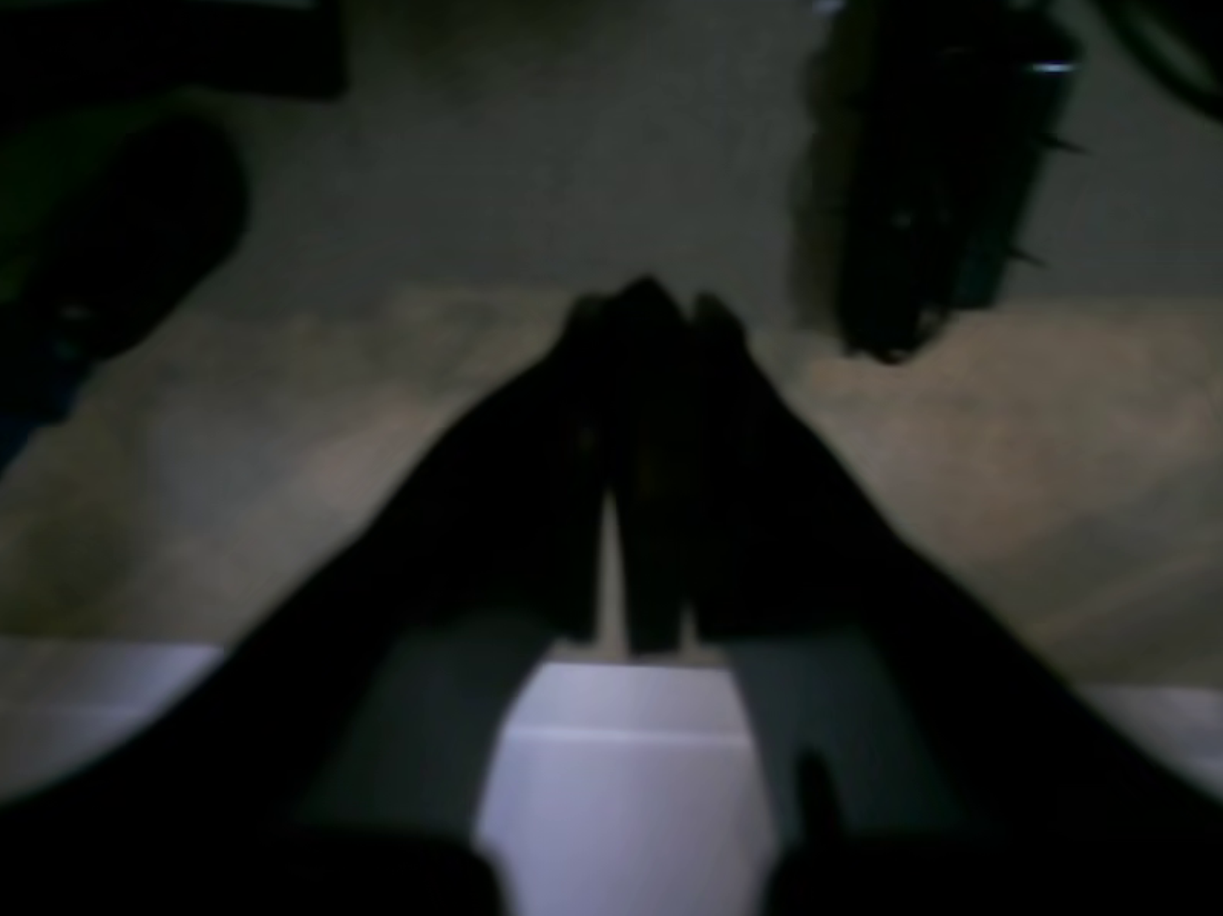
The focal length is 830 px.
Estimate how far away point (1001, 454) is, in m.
0.843
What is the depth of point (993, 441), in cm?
83.5
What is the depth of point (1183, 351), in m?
0.758
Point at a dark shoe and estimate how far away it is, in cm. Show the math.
Position in the image: (149, 232)
Endpoints: (60, 328), (229, 140)
Span in pixels = √((229 − 60)² + (328 − 140)²) = 253 px
True span ≈ 19.1 cm
Depth = focal length × true span ÷ span in pixels = 830 × 19.1 ÷ 253 = 62.7 cm
